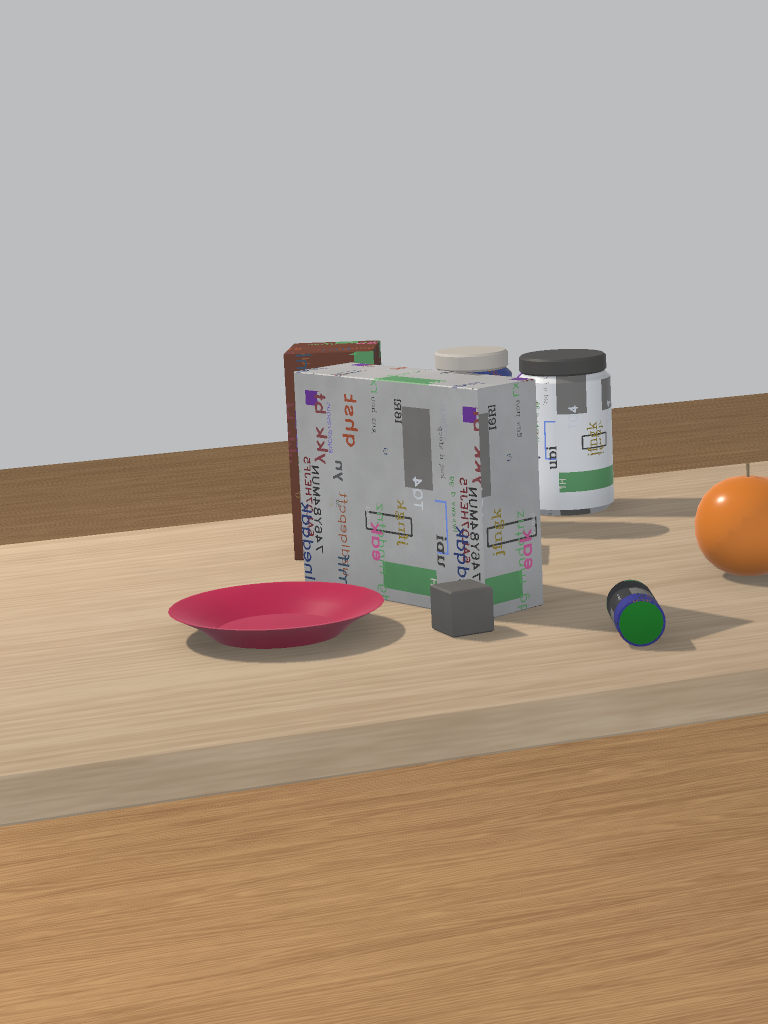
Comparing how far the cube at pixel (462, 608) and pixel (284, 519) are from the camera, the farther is pixel (284, 519).
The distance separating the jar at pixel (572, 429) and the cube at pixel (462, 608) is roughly 0.44 m.
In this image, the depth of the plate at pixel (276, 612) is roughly 1.74 m.
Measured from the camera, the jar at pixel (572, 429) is 2.05 m away.
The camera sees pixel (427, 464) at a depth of 1.72 m.
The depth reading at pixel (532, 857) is 3.06 m.
